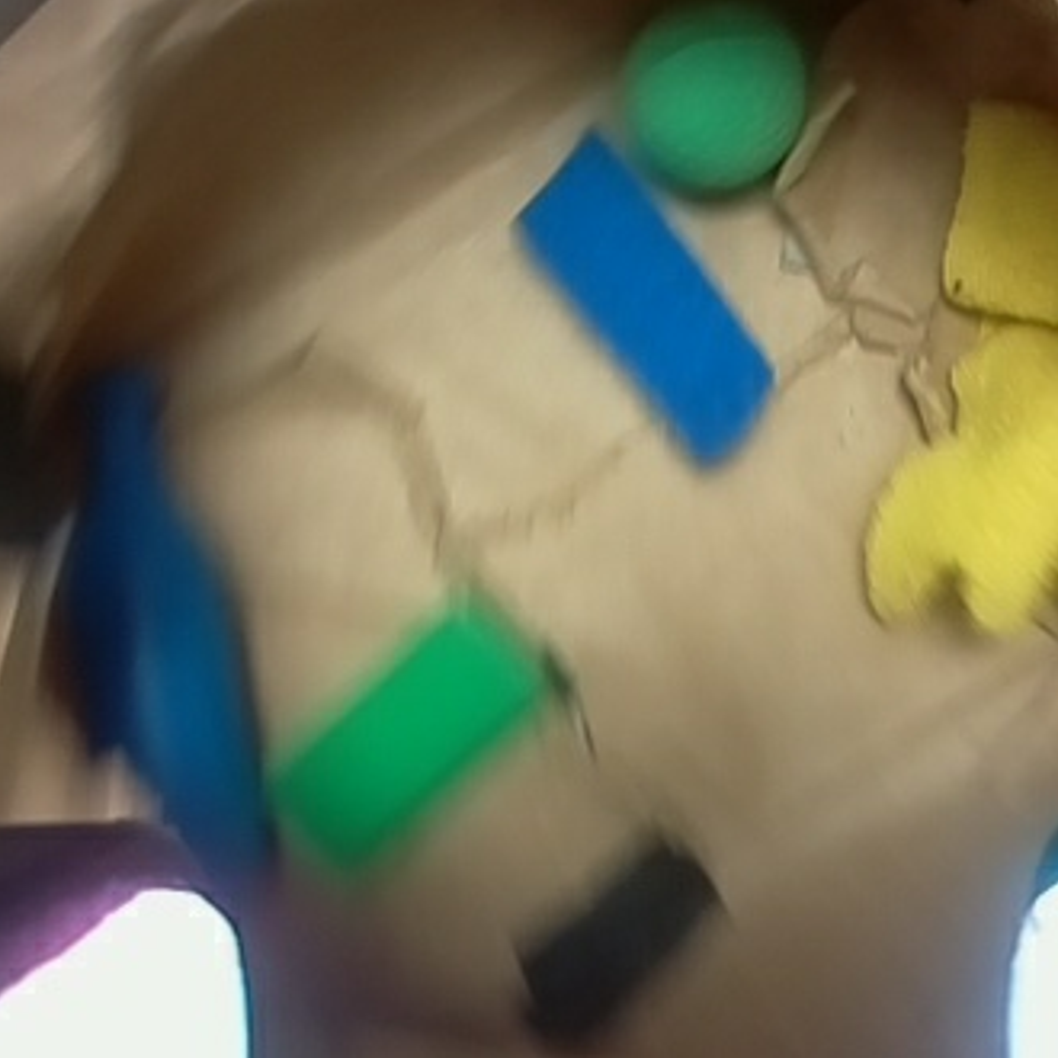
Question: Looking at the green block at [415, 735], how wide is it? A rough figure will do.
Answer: ~29 millimetres

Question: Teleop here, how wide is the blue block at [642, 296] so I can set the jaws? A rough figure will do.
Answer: ~27 millimetres

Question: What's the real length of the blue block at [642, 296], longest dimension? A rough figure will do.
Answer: ~68 millimetres

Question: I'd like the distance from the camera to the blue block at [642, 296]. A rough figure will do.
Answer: ~225 millimetres

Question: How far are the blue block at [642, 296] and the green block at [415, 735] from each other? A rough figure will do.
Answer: ~105 millimetres

